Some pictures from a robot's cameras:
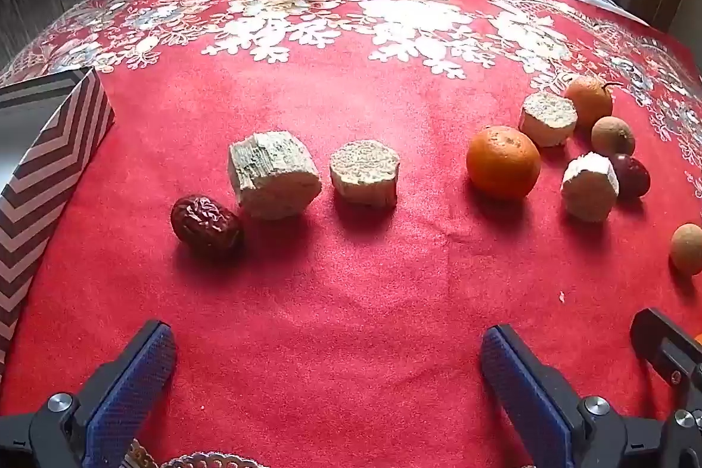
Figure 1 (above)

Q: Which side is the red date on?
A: left
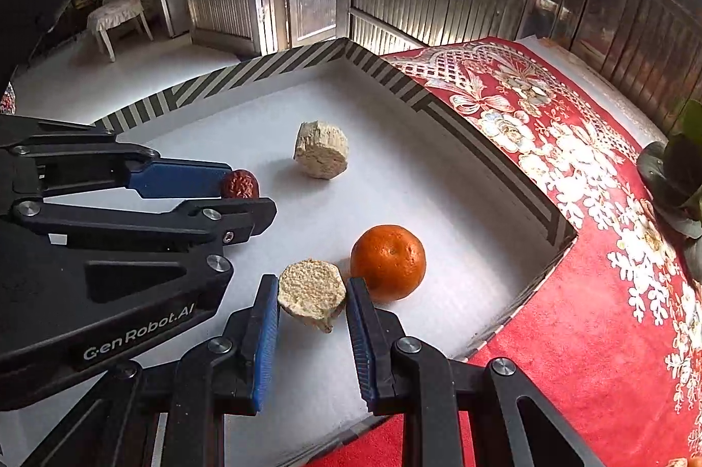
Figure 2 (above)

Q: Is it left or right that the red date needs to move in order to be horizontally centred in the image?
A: right
